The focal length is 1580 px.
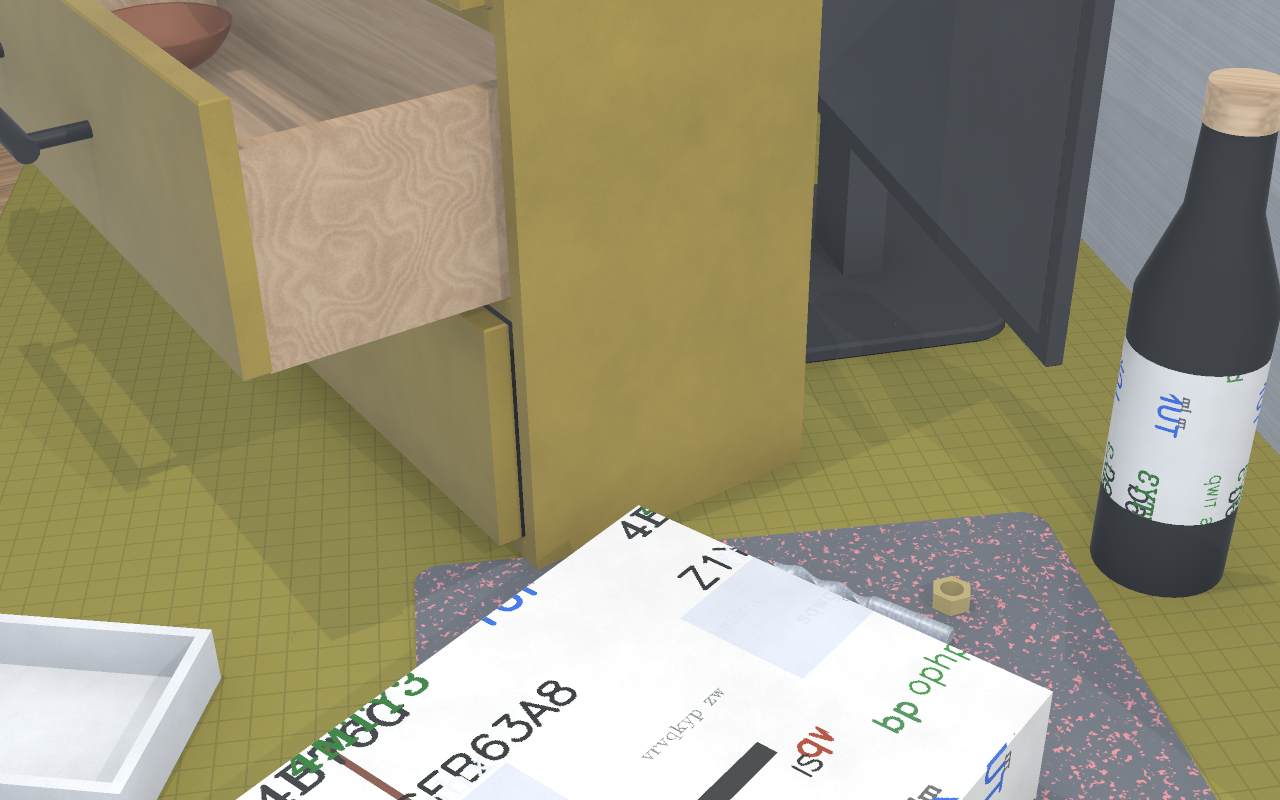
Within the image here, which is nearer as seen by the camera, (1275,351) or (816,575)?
(816,575)

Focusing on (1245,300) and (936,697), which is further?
(1245,300)

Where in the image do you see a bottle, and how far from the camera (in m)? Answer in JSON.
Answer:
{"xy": [1195, 358], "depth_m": 0.649}

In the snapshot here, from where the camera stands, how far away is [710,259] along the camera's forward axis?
2.336 ft

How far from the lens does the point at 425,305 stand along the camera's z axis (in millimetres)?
651

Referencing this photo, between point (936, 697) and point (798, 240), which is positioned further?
point (798, 240)

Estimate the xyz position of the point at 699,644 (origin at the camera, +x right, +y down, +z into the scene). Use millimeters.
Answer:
(22, 92, 593)

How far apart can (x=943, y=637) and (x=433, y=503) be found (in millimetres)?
259

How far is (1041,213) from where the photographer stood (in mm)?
667

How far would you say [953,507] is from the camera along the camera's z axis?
77.3cm

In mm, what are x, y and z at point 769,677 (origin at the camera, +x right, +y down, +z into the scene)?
(47, 101, 577)

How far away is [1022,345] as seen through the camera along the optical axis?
2.982ft

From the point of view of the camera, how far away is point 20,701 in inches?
25.90

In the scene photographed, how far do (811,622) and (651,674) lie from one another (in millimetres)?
68

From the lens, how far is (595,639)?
59.7 cm

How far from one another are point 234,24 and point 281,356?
0.42m

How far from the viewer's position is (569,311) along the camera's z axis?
677mm

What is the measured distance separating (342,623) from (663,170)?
0.802 ft
